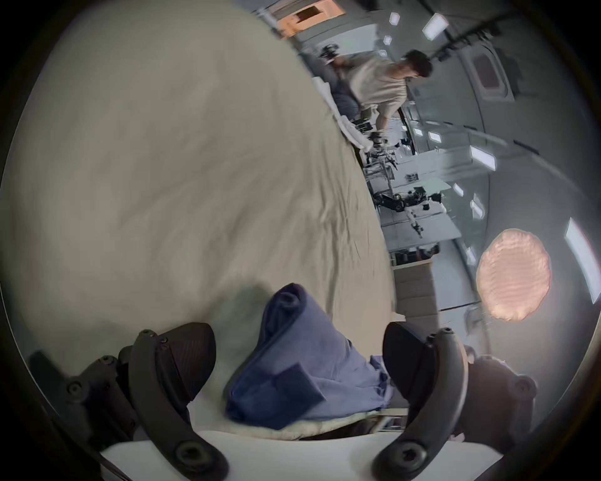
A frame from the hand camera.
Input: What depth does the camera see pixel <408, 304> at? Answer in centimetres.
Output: Approx. 112.8 centimetres
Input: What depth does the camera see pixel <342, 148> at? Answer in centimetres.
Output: Approx. 47.4 centimetres
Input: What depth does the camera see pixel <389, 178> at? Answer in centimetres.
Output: Approx. 379.4 centimetres
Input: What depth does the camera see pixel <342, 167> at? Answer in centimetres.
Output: Approx. 40.2 centimetres
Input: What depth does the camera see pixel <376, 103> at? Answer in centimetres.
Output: Approx. 94.6 centimetres
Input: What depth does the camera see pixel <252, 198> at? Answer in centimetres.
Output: Approx. 12.7 centimetres
